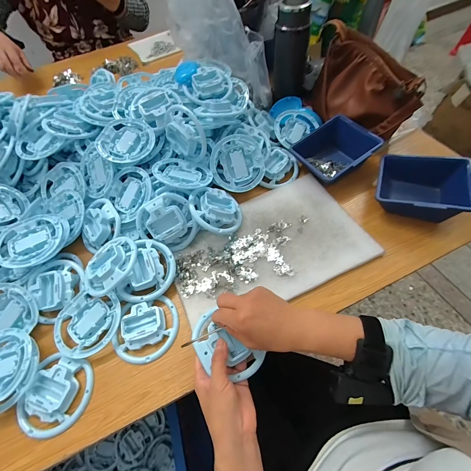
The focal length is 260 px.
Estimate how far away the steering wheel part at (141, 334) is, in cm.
39.4
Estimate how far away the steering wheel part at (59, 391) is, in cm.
35.7
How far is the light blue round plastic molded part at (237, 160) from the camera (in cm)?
50.0
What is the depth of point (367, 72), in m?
0.496
